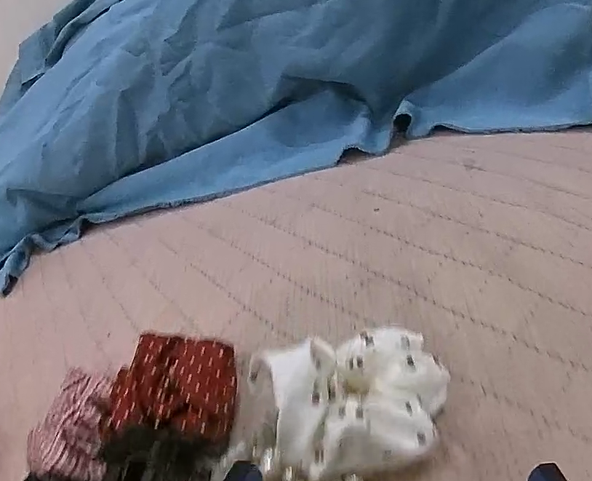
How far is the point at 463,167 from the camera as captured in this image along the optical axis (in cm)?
35.2

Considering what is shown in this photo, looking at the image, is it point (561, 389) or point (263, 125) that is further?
point (263, 125)

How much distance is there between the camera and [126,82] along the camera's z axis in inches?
18.91

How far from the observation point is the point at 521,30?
1.302 ft

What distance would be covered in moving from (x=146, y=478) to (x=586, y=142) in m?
0.41

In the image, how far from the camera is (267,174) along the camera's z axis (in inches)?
17.97

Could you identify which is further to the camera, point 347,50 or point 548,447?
point 347,50

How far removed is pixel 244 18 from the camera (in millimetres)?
433

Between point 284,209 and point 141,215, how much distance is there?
0.21 m

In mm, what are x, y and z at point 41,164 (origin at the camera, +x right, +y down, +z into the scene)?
(-347, -122, 530)

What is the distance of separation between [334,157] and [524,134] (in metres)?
0.18

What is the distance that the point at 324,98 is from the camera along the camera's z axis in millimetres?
474

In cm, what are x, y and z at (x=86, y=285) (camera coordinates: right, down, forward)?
(-21.8, 3.4, 42.6)

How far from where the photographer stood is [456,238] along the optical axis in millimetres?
279

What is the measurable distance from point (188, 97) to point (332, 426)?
16.46 inches

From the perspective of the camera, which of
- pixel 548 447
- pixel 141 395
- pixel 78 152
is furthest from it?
pixel 78 152

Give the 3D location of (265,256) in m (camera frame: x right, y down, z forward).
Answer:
(-0.023, 0.012, 0.338)

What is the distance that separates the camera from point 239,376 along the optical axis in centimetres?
25.0

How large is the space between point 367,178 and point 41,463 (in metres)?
0.33

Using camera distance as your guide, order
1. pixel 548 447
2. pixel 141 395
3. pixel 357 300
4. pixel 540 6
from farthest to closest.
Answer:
1. pixel 540 6
2. pixel 357 300
3. pixel 141 395
4. pixel 548 447

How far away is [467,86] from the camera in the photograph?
43.4cm

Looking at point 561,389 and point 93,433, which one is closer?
point 561,389

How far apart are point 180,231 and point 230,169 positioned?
93 mm
